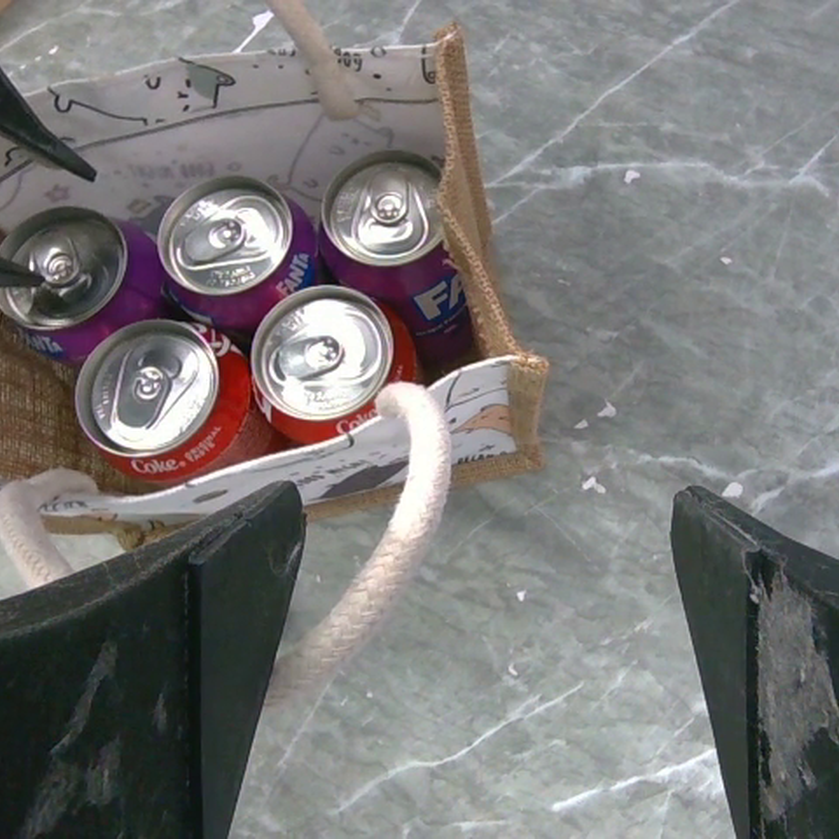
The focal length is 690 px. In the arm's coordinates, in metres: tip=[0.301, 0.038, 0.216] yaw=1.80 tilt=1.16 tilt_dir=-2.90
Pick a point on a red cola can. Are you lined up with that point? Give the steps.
Red cola can: pixel (168, 409)
Going straight down, the gripper lands at: (512, 560)
Gap right in the picture ≈ -0.127 m
Gap up in the picture ≈ 0.046 m
Picture right, in the arm's axes = (cos(yaw), sin(yaw)) = (cos(1.80), sin(1.80)) = (-0.227, 0.974)
Picture up, in the arm's axes = (-sin(yaw), cos(yaw)) = (-0.974, -0.227)
Move = gap right × picture right + gap up × picture up = -0.127 × (-0.227, 0.974) + 0.046 × (-0.974, -0.227) = (-0.016, -0.134) m
New position = tip + move = (0.301, 0.038) + (-0.016, -0.134) = (0.285, -0.096) m
Distance to move = √((-0.016)² + (-0.134)²) = 0.135 m
Lined up (within 0.02 m)? 0.135 ≥ 0.02, so no
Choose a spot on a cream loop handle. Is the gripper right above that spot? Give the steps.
Cream loop handle: pixel (315, 51)
Going straight down, the gripper lands at: (512, 560)
Gap right in the picture ≈ -0.068 m
Gap up in the picture ≈ 0.162 m
Picture right, in the arm's axes = (cos(yaw), sin(yaw)) = (cos(1.80), sin(1.80)) = (-0.227, 0.974)
Picture up, in the arm's axes = (-sin(yaw), cos(yaw)) = (-0.974, -0.227)
Move = gap right × picture right + gap up × picture up = -0.068 × (-0.227, 0.974) + 0.162 × (-0.974, -0.227) = (-0.142, -0.103) m
New position = tip + move = (0.301, 0.038) + (-0.142, -0.103) = (0.159, -0.065) m
Distance to move = √((-0.142)² + (-0.103)²) = 0.175 m
Lined up (within 0.02 m)? 0.175 ≥ 0.02, so no
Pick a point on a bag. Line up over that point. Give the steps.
Bag: pixel (163, 126)
Going straight down, the gripper lands at: (512, 560)
Gap right in the picture ≈ -0.133 m
Gap up in the picture ≈ 0.151 m
Picture right, in the arm's axes = (cos(yaw), sin(yaw)) = (cos(1.80), sin(1.80)) = (-0.227, 0.974)
Picture up, in the arm's axes = (-sin(yaw), cos(yaw)) = (-0.974, -0.227)
Move = gap right × picture right + gap up × picture up = -0.133 × (-0.227, 0.974) + 0.151 × (-0.974, -0.227) = (-0.117, -0.164) m
New position = tip + move = (0.301, 0.038) + (-0.117, -0.164) = (0.184, -0.126) m
Distance to move = √((-0.117)² + (-0.164)²) = 0.201 m
Lined up to begin with (within 0.02 m)? 0.201 ≥ 0.02, so no
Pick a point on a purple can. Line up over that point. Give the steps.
Purple can: pixel (98, 263)
Going straight down, the gripper lands at: (512, 560)
Gap right in the picture ≈ -0.165 m
Gap up in the picture ≈ 0.107 m
Picture right, in the arm's axes = (cos(yaw), sin(yaw)) = (cos(1.80), sin(1.80)) = (-0.227, 0.974)
Picture up, in the arm's axes = (-sin(yaw), cos(yaw)) = (-0.974, -0.227)
Move = gap right × picture right + gap up × picture up = -0.165 × (-0.227, 0.974) + 0.107 × (-0.974, -0.227) = (-0.067, -0.185) m
New position = tip + move = (0.301, 0.038) + (-0.067, -0.185) = (0.234, -0.147) m
Distance to move = √((-0.067)² + (-0.185)²) = 0.197 m
Lined up to begin with (within 0.02 m)? 0.197 ≥ 0.02, so no
